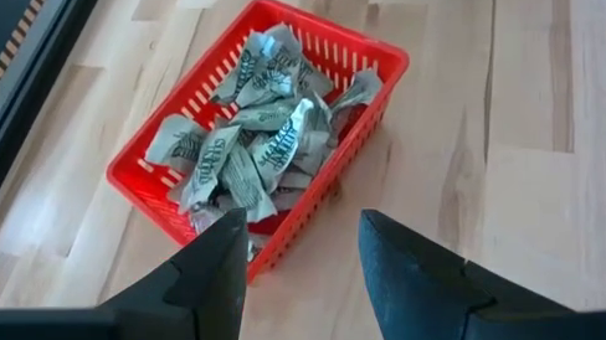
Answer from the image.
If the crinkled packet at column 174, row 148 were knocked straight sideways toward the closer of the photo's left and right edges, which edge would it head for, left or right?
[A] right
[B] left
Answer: [B] left
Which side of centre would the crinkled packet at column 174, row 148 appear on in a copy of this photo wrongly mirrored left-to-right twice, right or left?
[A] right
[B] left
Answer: [B] left
